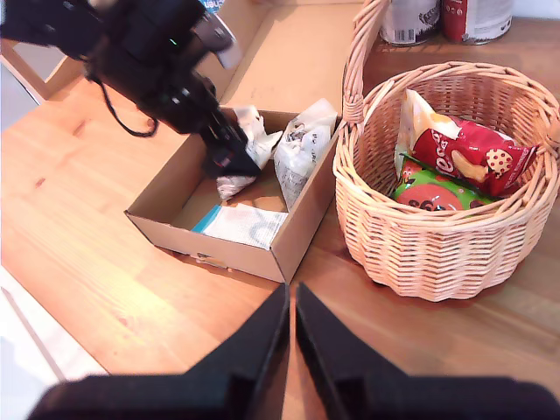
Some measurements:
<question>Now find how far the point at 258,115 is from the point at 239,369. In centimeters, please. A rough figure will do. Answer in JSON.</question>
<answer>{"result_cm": 46}</answer>
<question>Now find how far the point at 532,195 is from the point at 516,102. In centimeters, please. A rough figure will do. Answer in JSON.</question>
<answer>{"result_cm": 14}</answer>
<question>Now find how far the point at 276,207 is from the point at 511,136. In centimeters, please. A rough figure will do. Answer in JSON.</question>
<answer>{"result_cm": 26}</answer>
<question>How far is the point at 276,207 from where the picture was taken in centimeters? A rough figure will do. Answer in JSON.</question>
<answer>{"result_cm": 49}</answer>
